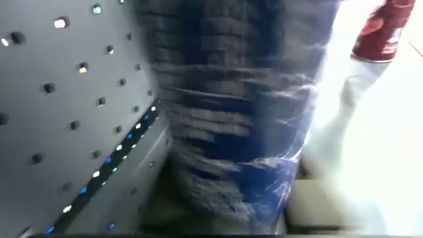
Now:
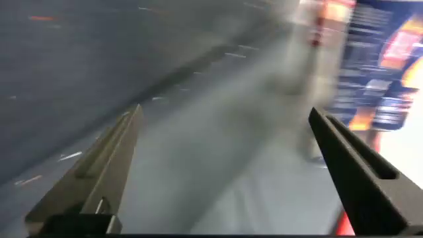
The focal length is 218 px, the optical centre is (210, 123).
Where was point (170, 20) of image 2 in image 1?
out of view
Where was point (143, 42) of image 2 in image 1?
out of view
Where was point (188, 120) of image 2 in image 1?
out of view
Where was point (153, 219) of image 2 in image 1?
out of view
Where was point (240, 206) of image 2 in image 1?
out of view
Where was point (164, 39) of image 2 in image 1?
out of view
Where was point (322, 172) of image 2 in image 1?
out of view
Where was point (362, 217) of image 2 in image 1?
on the gripper
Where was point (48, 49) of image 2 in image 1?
out of view
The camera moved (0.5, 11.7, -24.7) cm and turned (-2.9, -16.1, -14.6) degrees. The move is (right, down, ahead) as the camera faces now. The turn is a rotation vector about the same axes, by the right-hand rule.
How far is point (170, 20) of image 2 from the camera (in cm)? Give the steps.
Match in image 1: out of view, so can't triangulate
Estimated depth ≈ 33.4 cm
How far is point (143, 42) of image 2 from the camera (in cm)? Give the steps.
Match in image 1: out of view, so can't triangulate
Estimated depth ≈ 31.1 cm
